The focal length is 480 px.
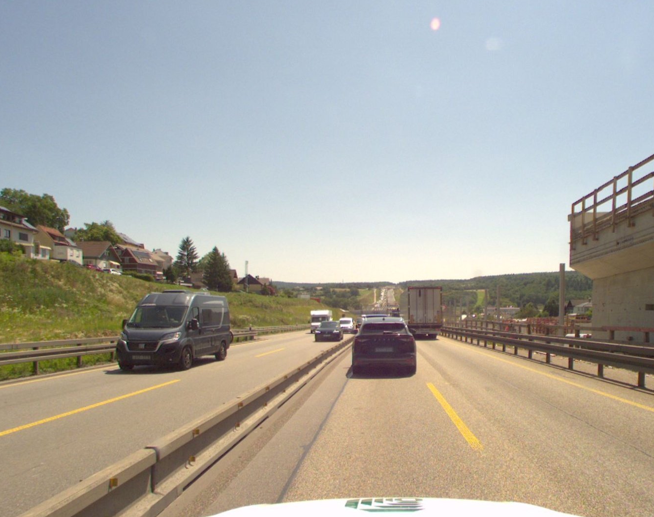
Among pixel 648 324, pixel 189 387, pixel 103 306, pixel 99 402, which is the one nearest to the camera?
pixel 99 402

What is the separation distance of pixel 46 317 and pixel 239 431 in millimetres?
39404

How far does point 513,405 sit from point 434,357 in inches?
410

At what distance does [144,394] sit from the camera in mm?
10483

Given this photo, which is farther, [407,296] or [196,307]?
[407,296]

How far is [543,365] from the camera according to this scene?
14665 mm

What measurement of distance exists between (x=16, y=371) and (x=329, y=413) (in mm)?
10837

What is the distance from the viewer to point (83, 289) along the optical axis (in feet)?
173

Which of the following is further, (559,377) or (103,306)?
(103,306)

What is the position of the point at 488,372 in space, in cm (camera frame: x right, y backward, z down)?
(467, -1288, 321)

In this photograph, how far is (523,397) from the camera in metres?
8.72

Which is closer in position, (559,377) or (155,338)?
(559,377)

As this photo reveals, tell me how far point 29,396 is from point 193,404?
4.10m

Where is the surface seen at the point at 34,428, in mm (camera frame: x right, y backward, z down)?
(-4264, -7302, 2513)

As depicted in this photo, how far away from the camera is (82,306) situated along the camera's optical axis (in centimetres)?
4639

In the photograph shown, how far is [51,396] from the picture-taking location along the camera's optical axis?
407 inches

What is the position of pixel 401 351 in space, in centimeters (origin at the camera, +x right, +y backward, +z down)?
(202, -1228, 245)

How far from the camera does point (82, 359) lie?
1728cm

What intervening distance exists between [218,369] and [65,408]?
21.6ft

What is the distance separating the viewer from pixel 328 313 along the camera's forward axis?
58556mm

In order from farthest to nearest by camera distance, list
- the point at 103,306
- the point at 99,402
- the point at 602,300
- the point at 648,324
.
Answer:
the point at 103,306 > the point at 602,300 > the point at 648,324 > the point at 99,402

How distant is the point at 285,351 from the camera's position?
23648 millimetres

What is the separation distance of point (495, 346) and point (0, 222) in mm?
86014
